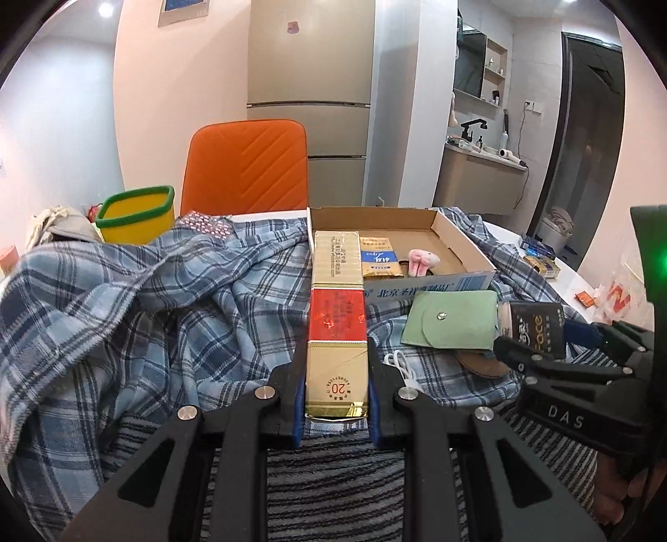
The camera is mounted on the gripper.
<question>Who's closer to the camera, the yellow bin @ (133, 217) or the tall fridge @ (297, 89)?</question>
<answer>The yellow bin.</answer>
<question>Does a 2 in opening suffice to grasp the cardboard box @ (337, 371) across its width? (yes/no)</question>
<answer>Yes.</answer>
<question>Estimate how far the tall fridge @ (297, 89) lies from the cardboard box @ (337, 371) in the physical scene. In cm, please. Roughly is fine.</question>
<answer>106 cm.</answer>
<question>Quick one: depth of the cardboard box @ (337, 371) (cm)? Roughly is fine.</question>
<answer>9 cm.</answer>
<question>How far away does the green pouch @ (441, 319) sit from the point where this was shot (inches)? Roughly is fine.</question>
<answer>9 in.</answer>
